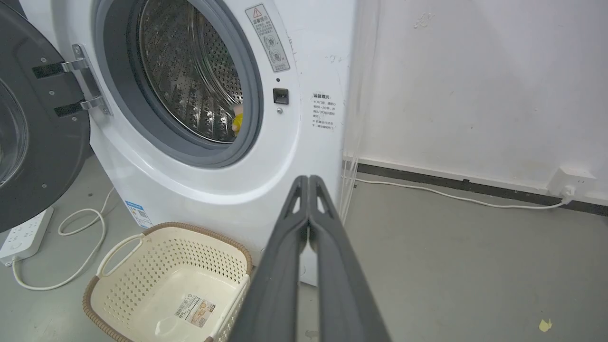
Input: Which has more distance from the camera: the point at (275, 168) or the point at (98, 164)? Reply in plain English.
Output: the point at (98, 164)
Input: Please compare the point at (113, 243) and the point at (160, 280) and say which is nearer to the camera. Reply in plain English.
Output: The point at (160, 280), by the look of it.
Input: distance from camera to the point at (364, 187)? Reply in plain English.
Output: Approximately 35.1 inches.
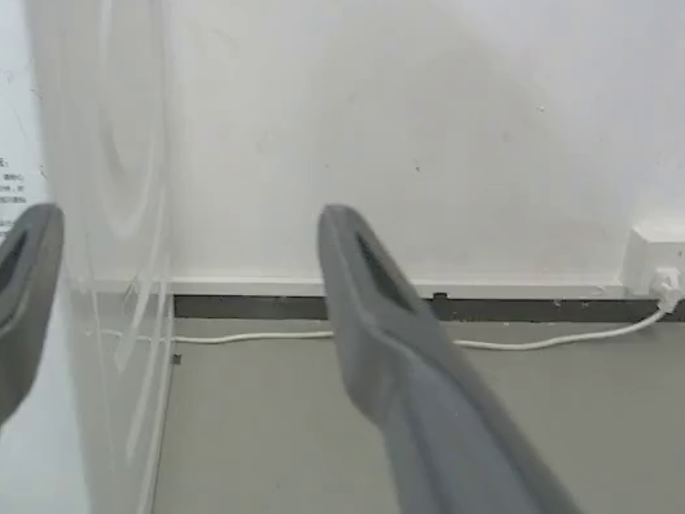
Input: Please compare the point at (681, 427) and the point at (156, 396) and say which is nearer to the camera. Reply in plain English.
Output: The point at (156, 396), by the look of it.
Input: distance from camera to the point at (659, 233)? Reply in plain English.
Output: Approximately 39.3 inches.
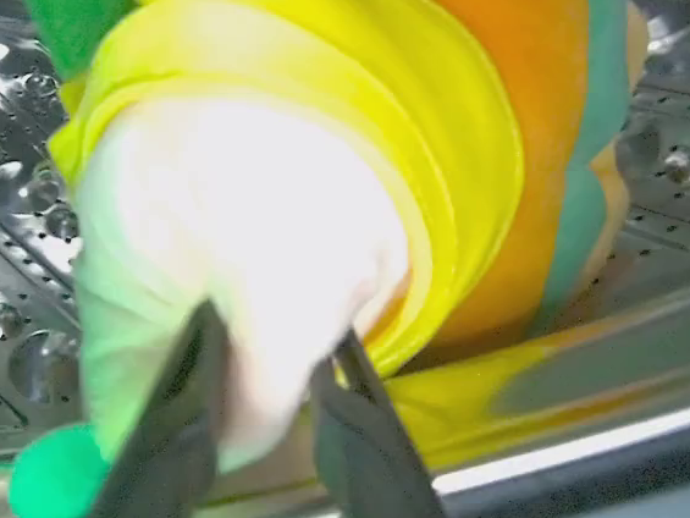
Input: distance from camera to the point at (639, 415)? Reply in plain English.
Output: Approximately 3.7 inches.
